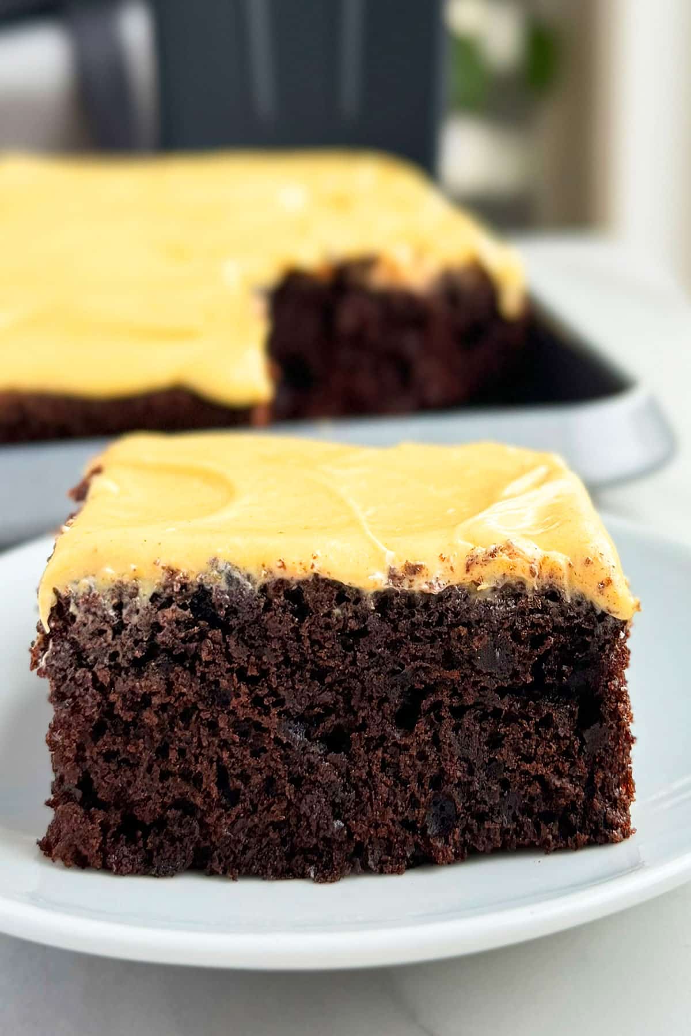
Seen from the camera, the frosting layer at (338, 519) lies at a depth of 28 cm.
The camera sees the slice of chocolate cake at (330, 661) at a depth of 27 cm.
The distance between the lens and point (420, 701) is 27 cm.
The camera is separated from point (684, 789) by 27 cm.
The range from the camera to point (383, 642) is 27 cm.
